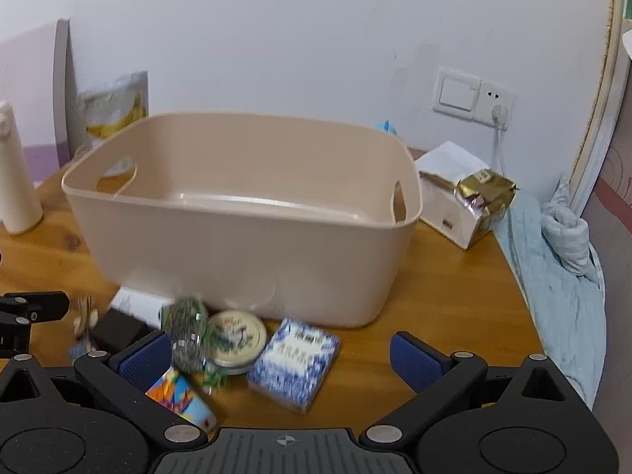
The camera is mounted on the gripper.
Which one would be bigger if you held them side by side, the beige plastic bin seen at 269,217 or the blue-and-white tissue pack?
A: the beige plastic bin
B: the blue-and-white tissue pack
A

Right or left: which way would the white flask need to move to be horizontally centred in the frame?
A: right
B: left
A

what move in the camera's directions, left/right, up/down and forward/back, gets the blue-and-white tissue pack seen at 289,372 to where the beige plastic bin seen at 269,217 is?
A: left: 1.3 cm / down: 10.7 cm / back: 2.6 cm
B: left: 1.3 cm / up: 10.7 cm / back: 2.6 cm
B

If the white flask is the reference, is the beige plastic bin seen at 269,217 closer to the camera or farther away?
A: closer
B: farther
A

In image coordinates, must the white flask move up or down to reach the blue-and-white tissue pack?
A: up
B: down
B

